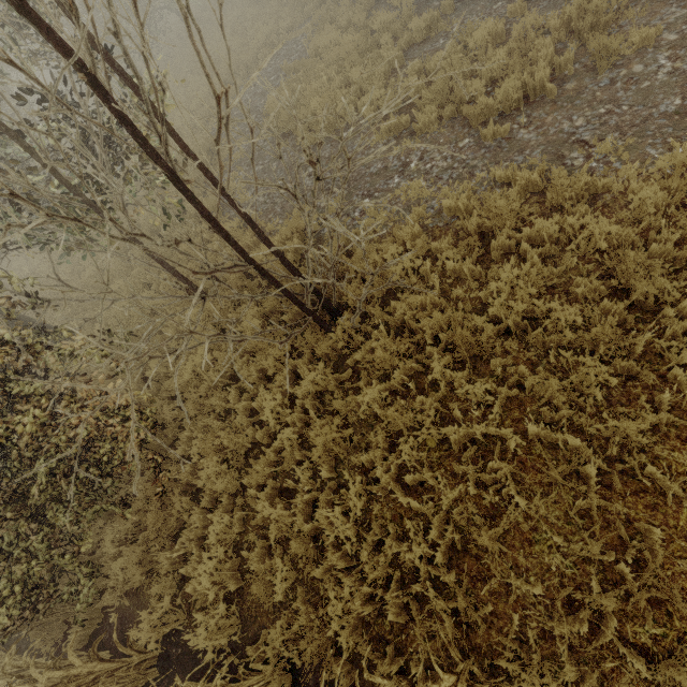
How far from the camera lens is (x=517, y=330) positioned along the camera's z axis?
15.2 feet

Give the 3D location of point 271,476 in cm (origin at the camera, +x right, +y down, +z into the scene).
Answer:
(-112, 205, 532)

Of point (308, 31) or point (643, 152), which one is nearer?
point (643, 152)

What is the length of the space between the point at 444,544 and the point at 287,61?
16865 millimetres

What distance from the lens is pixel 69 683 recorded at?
13.1 feet

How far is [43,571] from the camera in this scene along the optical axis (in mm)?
4629

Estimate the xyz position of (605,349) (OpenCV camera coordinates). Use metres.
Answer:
(2.99, 0.07, 3.91)

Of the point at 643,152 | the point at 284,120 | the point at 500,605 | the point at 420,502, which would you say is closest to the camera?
the point at 500,605

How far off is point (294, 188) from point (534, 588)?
181 inches

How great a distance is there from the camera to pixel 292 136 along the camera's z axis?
10406mm

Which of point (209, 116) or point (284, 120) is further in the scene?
point (209, 116)

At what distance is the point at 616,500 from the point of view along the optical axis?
3500 millimetres

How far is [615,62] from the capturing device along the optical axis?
20.0 ft

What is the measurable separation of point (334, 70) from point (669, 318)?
11.3 m

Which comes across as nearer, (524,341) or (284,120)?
(524,341)

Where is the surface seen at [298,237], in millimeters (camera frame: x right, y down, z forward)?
(-981, -2329, 7566)

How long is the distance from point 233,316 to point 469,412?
502 cm

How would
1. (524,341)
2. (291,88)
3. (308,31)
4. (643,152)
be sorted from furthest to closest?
(308,31)
(291,88)
(643,152)
(524,341)

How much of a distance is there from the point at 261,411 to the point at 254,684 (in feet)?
10.7

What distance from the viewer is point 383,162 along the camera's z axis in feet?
25.6

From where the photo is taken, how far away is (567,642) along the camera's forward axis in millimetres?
3070

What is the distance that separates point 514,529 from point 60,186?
1012 centimetres

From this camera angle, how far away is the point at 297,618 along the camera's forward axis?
13.9ft
